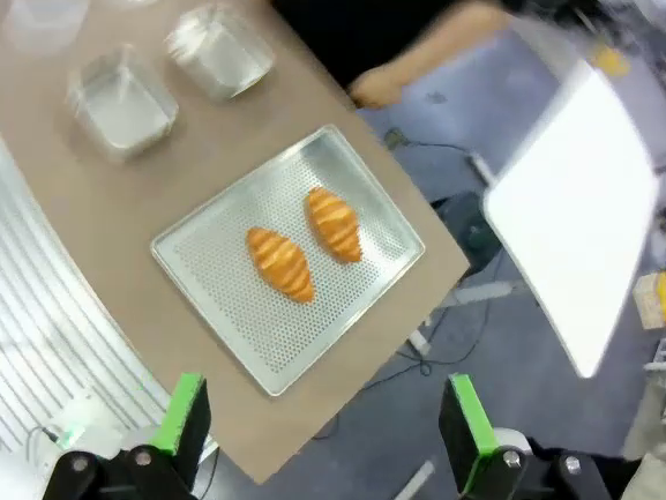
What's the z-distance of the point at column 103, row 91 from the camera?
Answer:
24.2 inches
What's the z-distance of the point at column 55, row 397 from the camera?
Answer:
23.4 inches
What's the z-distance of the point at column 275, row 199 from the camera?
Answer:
27.7 inches
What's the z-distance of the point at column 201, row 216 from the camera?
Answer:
25.4 inches
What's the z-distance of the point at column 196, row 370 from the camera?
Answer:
23.3 inches
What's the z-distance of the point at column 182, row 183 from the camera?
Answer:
25.4 inches
